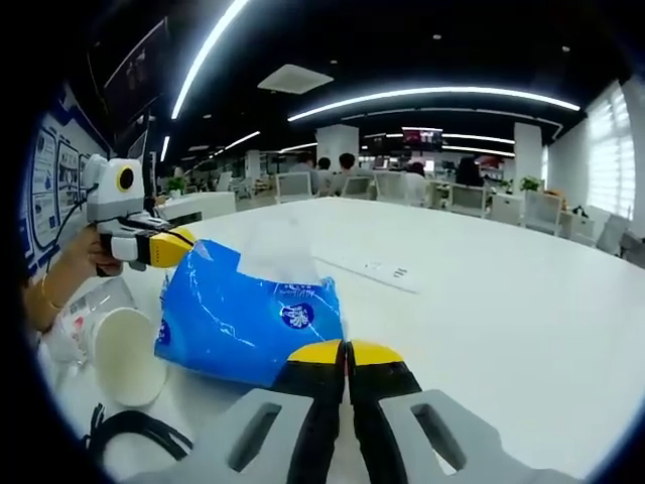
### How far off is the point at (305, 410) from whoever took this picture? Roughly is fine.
Maybe 5 cm.

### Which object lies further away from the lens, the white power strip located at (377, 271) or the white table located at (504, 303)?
Probably the white power strip.

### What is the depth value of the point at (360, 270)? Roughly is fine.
30 cm or so.

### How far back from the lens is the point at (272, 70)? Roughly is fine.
Estimated at 240 cm.

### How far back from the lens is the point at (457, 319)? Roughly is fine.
The camera is 19 cm from the point at (457, 319).

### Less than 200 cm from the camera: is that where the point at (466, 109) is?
No.

